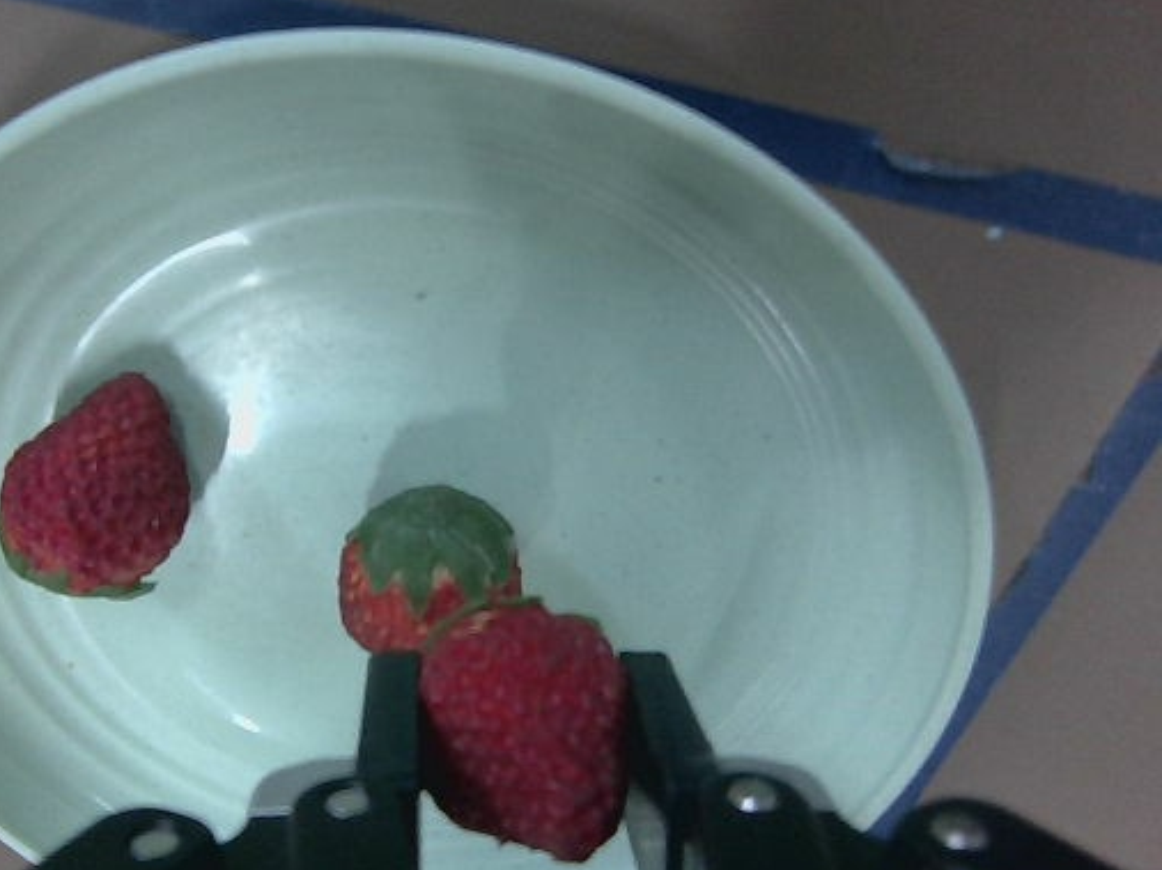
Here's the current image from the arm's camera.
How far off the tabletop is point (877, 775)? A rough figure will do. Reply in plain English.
Its height is 1 inch.
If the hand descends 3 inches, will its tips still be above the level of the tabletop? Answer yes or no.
no
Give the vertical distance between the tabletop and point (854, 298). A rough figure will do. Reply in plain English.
It's 1 inch up.
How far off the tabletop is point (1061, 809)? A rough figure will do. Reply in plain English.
Its height is 0 inches.
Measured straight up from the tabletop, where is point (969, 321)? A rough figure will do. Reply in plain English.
It's 0 inches up.
